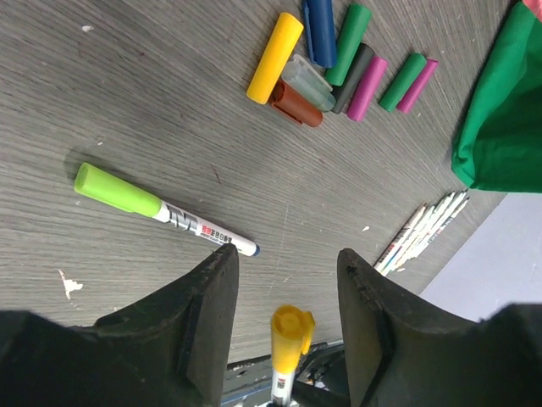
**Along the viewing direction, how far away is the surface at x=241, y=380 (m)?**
0.430 m

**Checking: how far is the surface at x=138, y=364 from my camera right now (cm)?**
5.2 cm

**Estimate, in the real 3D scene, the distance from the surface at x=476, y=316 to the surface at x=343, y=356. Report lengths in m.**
0.352 m

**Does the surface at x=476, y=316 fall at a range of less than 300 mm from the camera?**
No

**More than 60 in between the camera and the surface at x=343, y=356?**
No

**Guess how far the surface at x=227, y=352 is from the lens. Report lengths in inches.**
4.5 in

